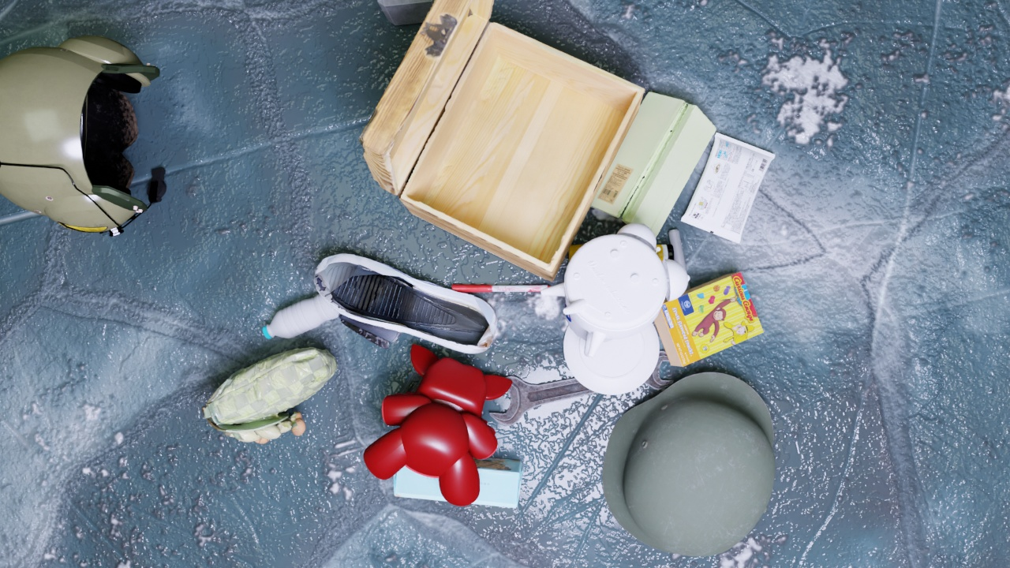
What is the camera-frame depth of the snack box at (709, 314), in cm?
99.4
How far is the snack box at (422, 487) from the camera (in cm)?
101.0
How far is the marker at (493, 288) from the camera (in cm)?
104.2
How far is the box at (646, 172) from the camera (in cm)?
102.3
